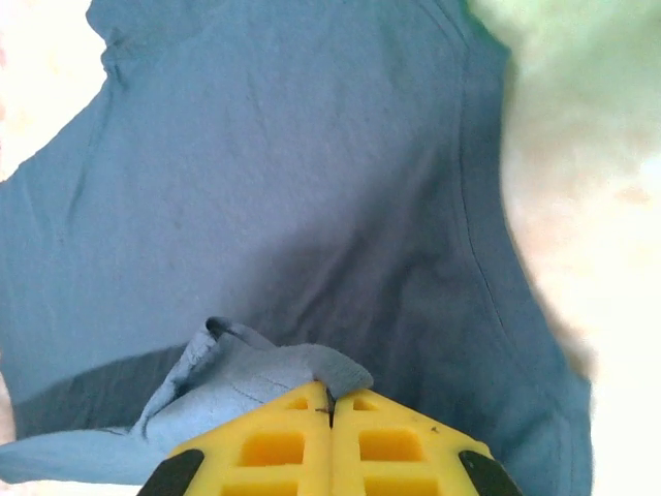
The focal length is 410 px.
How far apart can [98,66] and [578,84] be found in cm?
38.5

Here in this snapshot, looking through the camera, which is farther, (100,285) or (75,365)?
(75,365)

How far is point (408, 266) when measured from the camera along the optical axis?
0.736ft

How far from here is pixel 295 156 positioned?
0.259m

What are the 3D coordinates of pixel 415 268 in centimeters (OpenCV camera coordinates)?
(4.6, 0.9, 22.2)

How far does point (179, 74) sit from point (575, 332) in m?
0.314

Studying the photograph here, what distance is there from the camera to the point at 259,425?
72 mm

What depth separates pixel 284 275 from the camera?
0.891ft

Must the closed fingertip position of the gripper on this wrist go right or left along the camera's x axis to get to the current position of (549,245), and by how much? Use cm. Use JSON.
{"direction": "right", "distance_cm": 10.1}

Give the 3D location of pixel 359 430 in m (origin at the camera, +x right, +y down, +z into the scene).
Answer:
(0.005, 0.031, 0.071)

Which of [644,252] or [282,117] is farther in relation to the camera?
[282,117]

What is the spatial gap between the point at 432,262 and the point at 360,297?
0.161 feet

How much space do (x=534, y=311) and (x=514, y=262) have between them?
0.025m

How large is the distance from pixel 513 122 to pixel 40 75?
18.56 inches

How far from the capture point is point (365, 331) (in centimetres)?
24.3

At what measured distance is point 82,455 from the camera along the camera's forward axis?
0.269 meters

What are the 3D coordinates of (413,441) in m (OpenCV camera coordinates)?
(0.014, 0.033, 0.070)

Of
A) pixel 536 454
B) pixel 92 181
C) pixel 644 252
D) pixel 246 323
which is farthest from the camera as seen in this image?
pixel 92 181

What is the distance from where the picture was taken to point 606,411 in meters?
0.181

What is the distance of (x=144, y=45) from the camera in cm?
33.0

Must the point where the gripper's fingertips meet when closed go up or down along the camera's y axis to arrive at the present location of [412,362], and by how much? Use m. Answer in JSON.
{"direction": "down", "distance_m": 0.026}

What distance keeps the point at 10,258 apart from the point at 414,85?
53.4 centimetres

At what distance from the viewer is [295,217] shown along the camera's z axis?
26.3 cm

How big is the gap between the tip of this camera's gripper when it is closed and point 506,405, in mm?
145

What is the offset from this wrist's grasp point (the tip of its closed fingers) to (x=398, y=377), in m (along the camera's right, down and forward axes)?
(0.038, 0.037, 0.141)

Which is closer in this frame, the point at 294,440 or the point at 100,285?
the point at 294,440

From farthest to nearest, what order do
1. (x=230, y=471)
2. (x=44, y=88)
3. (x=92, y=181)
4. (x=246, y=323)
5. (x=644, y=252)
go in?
1. (x=44, y=88)
2. (x=92, y=181)
3. (x=246, y=323)
4. (x=644, y=252)
5. (x=230, y=471)
